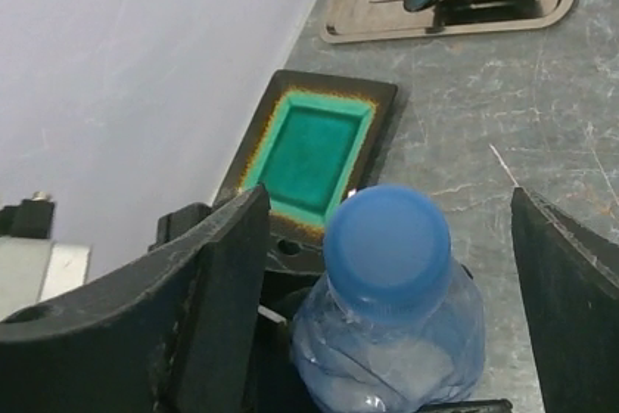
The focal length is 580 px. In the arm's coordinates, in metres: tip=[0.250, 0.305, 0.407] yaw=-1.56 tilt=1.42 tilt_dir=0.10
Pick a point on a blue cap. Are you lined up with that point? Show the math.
Blue cap: pixel (386, 247)
Where the gripper would land if it went straight down: (390, 202)
Error right in the image ≈ -0.001 m
Error up in the image ≈ -0.012 m
Image right, in the arm's axes = (cos(yaw), sin(yaw)) = (cos(-1.56), sin(-1.56)) = (0.011, -1.000)
Image up, in the arm's axes = (-sin(yaw), cos(yaw)) = (1.000, 0.011)
Move = error right × image right + error up × image up = -0.001 × (0.011, -1.000) + (-0.012) × (1.000, 0.011) = (-0.012, 0.001) m
Goal = tip + move = (0.250, 0.305) + (-0.012, 0.001) = (0.238, 0.306) m
Distance to move = √((-0.012)² + 0.001²) = 0.012 m
Lined up (within 0.02 m)? 0.012 < 0.02, so yes
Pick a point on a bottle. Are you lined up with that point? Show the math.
Bottle: pixel (389, 331)
Where the gripper would land if it went straight down: (390, 202)
Error right in the image ≈ -0.018 m
Error up in the image ≈ -0.026 m
Image right, in the arm's axes = (cos(yaw), sin(yaw)) = (cos(-1.56), sin(-1.56)) = (0.011, -1.000)
Image up, in the arm's axes = (-sin(yaw), cos(yaw)) = (1.000, 0.011)
Move = error right × image right + error up × image up = -0.018 × (0.011, -1.000) + (-0.026) × (1.000, 0.011) = (-0.026, 0.018) m
Goal = tip + move = (0.250, 0.305) + (-0.026, 0.018) = (0.224, 0.323) m
Distance to move = √((-0.026)² + 0.018²) = 0.032 m
Lined up (within 0.02 m)? 0.032 ≥ 0.02, so no
